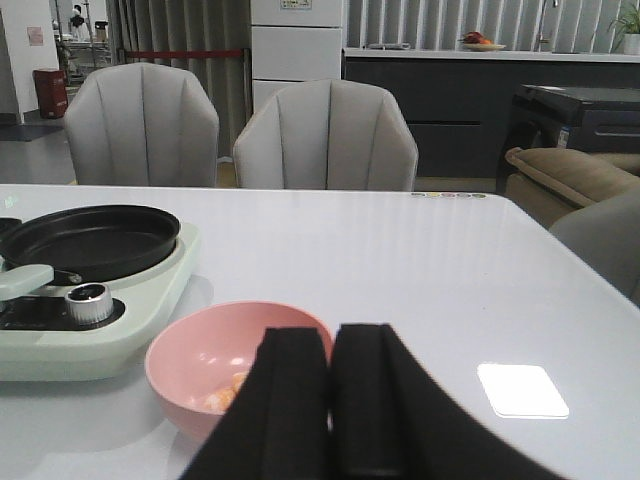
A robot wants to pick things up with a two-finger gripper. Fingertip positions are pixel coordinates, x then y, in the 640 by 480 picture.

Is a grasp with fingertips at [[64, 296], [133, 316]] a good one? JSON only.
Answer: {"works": true}

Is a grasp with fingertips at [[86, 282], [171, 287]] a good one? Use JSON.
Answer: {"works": false, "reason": "misses"}

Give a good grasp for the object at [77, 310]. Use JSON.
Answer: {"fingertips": [[51, 317], [127, 303]]}

